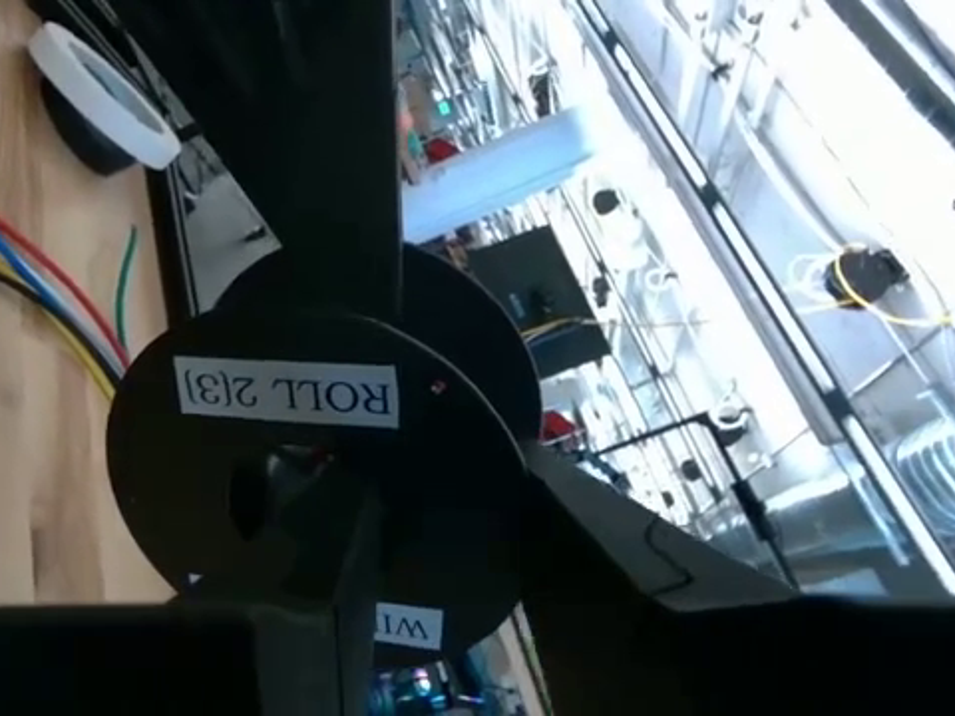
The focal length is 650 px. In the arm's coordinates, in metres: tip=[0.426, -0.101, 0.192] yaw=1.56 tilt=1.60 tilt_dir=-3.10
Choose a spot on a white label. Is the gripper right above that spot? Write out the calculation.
White label: at (289, 392)
Where the gripper would land: (450, 466)
Error right in the image ≈ -0.026 m
Error up in the image ≈ -0.010 m (measured in the arm's xy plane; from this camera angle, the point appears above the landing spot)
Image right, in the arm's axes = (cos(yaw), sin(yaw)) = (cos(1.56), sin(1.56)) = (0.011, 1.000)
Image up, in the arm's axes = (-sin(yaw), cos(yaw)) = (-1.000, 0.011)
Move = error right * image right + error up * image up = -0.026 * (0.011, 1.000) + (-0.010) * (-1.000, 0.011) = (0.010, -0.026) m
Target = tip + move = (0.426, -0.101) + (0.010, -0.026) = (0.436, -0.127) m
Length of the move = sqrt(0.010^2 + (-0.026)^2) = 0.028 m
Lined up (within 0.02 m)? 0.028 >= 0.02, so no
